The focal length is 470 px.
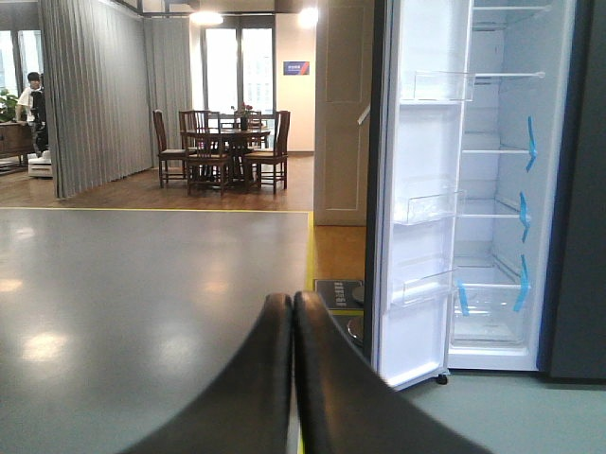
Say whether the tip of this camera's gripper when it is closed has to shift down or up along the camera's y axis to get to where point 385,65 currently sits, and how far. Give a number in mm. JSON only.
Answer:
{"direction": "up", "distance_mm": 448}

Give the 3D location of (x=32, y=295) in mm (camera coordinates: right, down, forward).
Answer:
(-1494, 517, 2747)

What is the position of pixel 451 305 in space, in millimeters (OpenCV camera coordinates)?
(592, 370, 1749)

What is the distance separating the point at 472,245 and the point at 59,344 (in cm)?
197.5

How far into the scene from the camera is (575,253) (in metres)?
1.690

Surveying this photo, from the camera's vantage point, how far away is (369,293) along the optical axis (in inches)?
61.51

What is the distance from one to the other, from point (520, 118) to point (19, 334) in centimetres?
246.3

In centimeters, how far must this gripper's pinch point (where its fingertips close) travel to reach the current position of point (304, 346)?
2.5

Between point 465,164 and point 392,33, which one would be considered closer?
point 392,33

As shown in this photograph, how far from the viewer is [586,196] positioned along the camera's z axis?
1649mm

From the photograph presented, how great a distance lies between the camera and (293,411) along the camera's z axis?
1.592ft

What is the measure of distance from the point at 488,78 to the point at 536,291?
964 millimetres

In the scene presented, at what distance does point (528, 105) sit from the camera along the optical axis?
74.29 inches

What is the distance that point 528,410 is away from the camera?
1.650m

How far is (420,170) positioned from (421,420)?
1.547 meters

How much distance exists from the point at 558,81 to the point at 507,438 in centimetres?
121.3

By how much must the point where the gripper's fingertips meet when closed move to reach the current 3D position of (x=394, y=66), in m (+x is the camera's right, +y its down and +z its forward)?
(0.305, -0.444, 1.276)

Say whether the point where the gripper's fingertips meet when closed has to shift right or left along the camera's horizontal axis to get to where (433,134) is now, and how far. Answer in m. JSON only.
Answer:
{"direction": "right", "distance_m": 0.467}

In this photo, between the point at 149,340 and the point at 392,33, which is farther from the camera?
the point at 149,340

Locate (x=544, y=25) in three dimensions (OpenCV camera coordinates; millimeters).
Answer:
(942, -674, 1761)

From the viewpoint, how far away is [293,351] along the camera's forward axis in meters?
0.099

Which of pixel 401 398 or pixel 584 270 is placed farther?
pixel 584 270

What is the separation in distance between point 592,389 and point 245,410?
2.144m

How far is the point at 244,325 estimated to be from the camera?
2320 mm

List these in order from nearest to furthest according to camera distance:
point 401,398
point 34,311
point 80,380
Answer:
point 401,398, point 80,380, point 34,311

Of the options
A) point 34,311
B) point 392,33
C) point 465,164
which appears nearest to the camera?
point 392,33

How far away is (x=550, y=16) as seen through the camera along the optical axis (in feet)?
5.615
